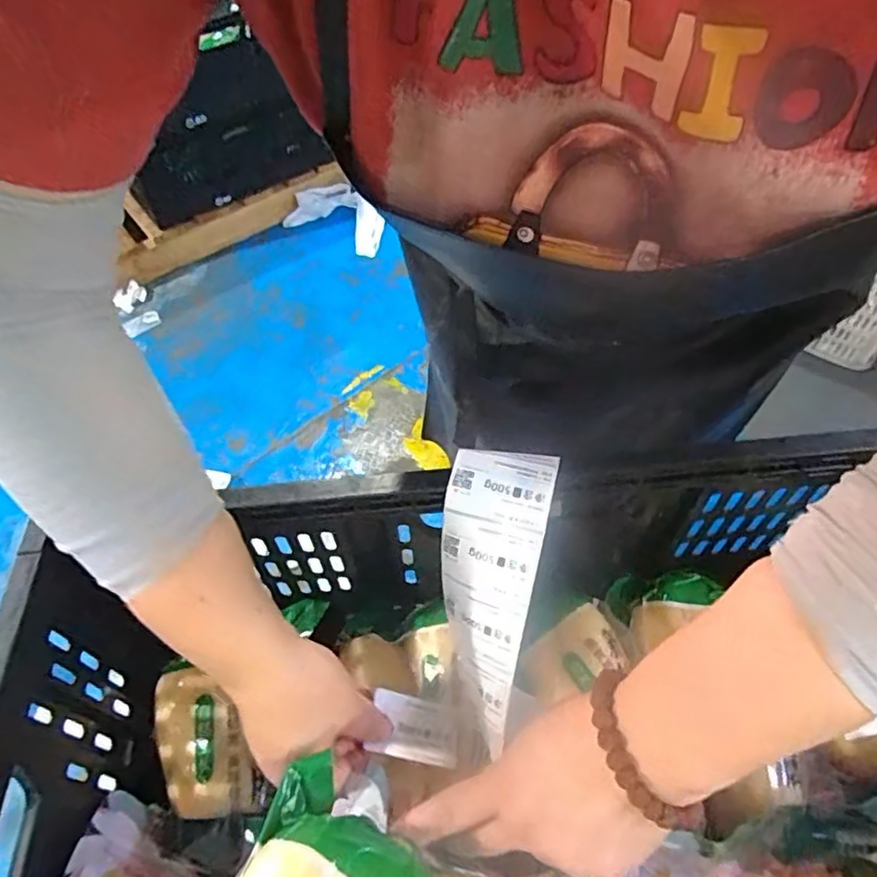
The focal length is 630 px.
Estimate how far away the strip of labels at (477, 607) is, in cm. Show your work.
Edges: (491, 451), (428, 764)
True size: about 19.7 cm
Apparent size = sqrt((491 - 428)^2 + (764 - 451)^2) = 319 px
Distance = focal length * true size / apparent size = 630 * 19.7 / 319 = 38.9 cm
